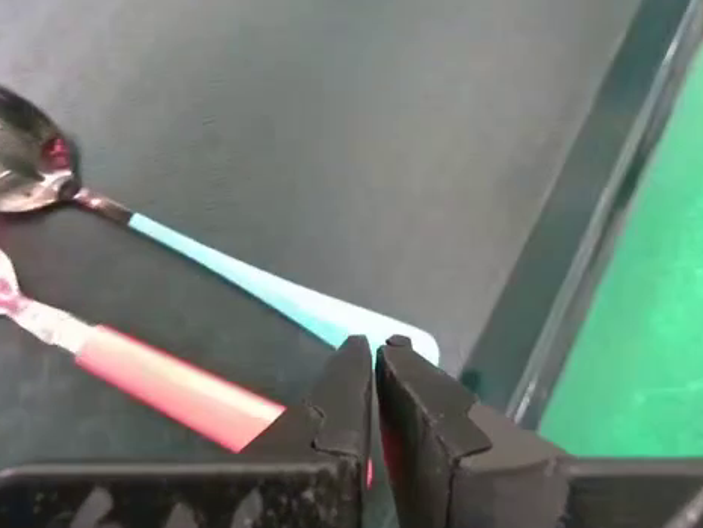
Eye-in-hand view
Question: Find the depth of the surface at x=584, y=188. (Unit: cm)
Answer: 20.4 cm

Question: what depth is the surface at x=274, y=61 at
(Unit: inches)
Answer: 8.3 in

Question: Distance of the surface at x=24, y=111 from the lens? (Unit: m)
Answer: 0.178 m

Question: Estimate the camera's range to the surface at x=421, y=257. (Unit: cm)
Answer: 19.5 cm

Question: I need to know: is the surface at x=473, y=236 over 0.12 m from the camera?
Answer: yes

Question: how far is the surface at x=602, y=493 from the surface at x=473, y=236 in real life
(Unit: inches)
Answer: 6.6 in

